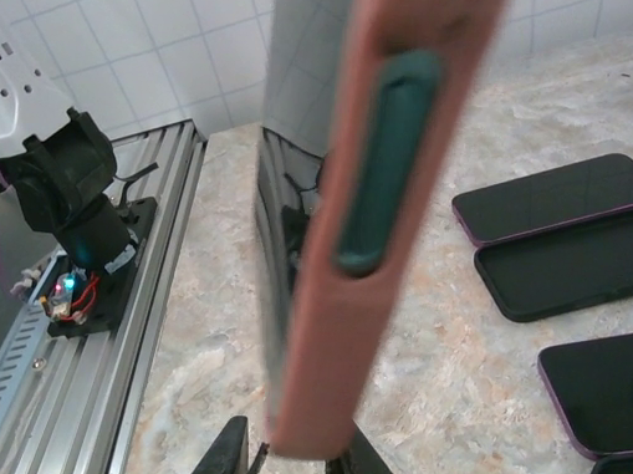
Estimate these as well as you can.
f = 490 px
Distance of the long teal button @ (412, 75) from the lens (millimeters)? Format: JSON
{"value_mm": 40}
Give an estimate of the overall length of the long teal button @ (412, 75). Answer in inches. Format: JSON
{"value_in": 0.8}
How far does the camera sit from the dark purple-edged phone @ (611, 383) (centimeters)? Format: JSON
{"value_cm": 26.6}
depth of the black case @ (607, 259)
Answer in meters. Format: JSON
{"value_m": 0.333}
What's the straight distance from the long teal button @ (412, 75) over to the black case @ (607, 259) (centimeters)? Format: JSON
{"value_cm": 36.4}
